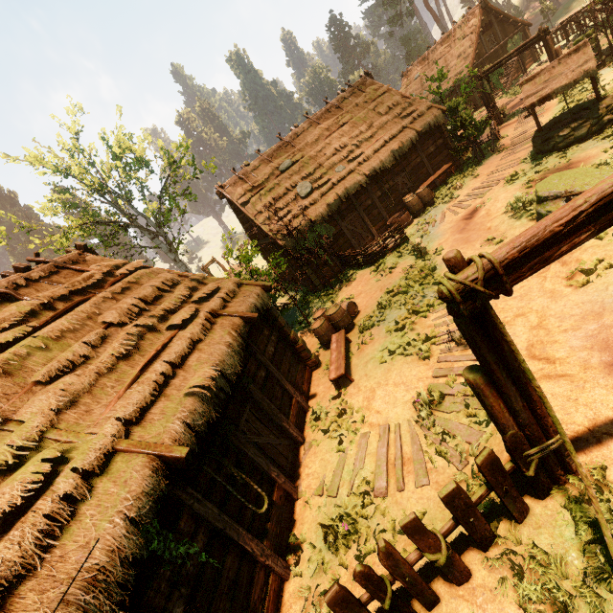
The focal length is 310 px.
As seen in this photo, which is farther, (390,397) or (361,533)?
(390,397)

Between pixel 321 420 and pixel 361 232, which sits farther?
pixel 361 232

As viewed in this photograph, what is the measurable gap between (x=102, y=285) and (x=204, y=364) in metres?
4.63

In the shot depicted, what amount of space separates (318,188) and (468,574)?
1648cm

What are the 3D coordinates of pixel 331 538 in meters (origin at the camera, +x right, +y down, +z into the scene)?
(0.46, 4.20, 5.55)

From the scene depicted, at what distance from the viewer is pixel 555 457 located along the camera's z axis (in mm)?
4047

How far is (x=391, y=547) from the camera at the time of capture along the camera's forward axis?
12.3ft

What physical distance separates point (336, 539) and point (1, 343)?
7.52 m

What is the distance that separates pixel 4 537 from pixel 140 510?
132 centimetres

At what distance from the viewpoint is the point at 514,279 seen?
9.62 ft

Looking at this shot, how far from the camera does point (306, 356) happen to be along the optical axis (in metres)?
10.5

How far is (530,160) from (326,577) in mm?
16396

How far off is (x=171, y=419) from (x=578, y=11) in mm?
38242

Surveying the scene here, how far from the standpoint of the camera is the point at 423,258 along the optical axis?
1256 cm

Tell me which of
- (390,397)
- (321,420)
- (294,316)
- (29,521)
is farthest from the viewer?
(294,316)

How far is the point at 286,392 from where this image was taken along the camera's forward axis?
8805 mm

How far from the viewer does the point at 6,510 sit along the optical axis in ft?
11.4

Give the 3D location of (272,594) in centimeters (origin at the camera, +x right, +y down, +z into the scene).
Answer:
(-59, 499, 531)

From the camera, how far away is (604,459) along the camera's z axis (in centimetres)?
419

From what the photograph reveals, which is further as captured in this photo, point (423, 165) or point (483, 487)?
point (423, 165)

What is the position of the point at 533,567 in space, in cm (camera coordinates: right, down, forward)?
(275, 317, 372)

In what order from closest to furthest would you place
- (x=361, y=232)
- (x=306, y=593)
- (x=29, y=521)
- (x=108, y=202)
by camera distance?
(x=29, y=521), (x=306, y=593), (x=361, y=232), (x=108, y=202)

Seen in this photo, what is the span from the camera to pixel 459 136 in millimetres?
17094
